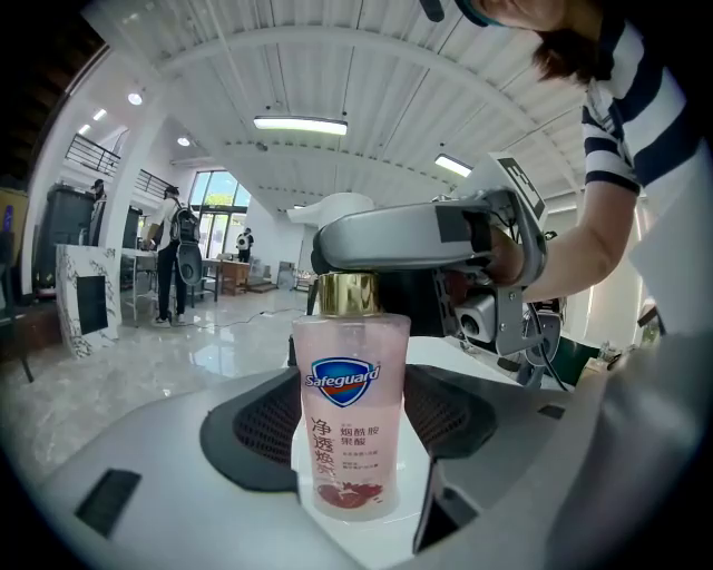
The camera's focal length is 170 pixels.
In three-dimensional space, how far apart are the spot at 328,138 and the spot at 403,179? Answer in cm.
Close to 145.2 cm.
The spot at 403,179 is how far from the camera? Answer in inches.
Depth: 104.6 in.
